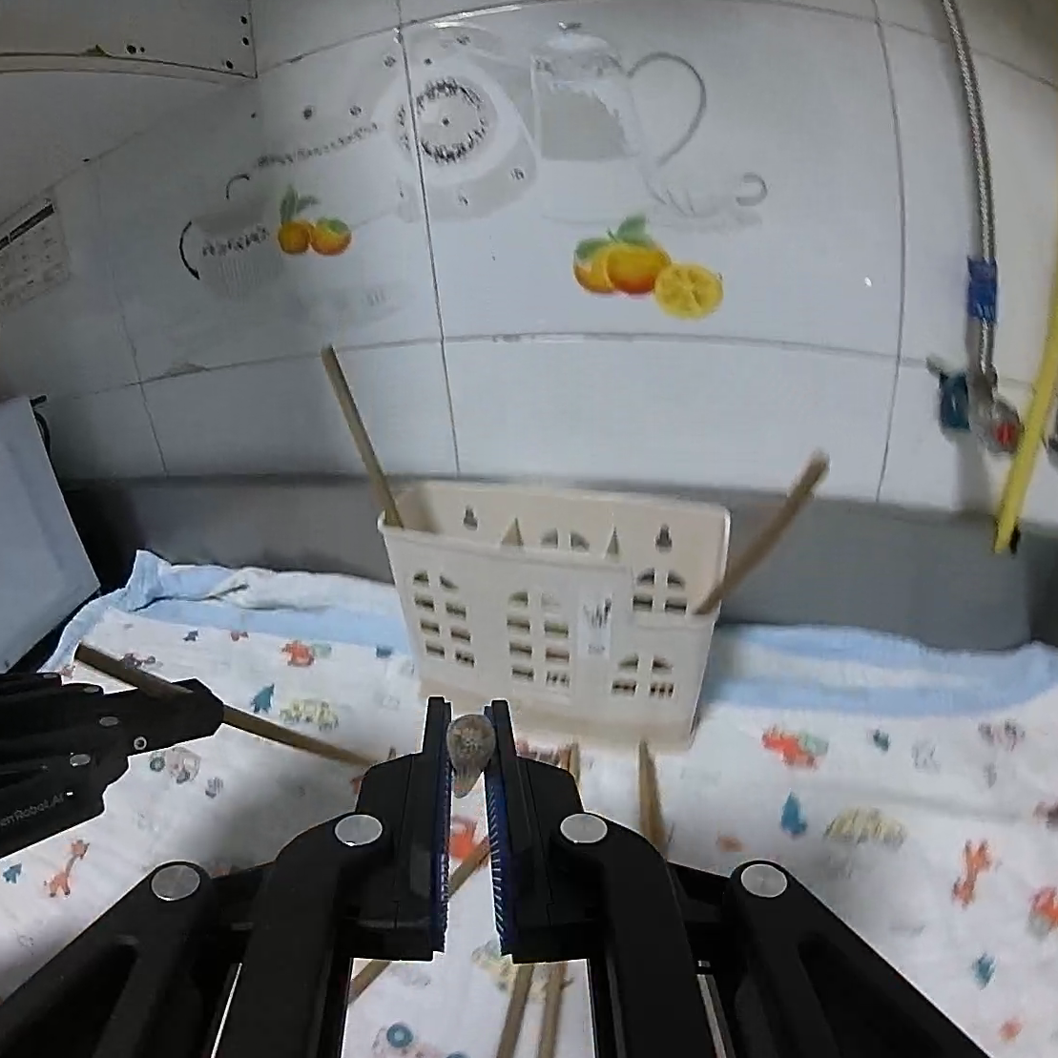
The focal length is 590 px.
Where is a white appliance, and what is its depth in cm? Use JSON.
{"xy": [8, 569], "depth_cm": 47.0}
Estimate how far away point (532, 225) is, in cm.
34.3
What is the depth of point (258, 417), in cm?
49.5
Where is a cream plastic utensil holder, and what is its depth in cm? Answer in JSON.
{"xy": [558, 603], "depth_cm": 30.8}
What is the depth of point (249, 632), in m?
0.504
